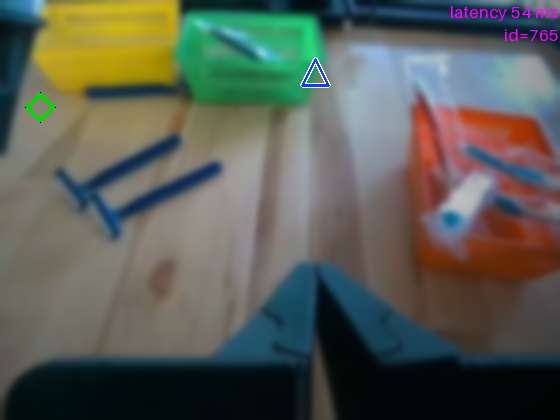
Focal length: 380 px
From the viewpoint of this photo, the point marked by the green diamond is 40.5 cm away.
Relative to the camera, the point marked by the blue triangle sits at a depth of 39.1 cm.
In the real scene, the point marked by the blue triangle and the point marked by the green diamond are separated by 29.8 cm, point to point.
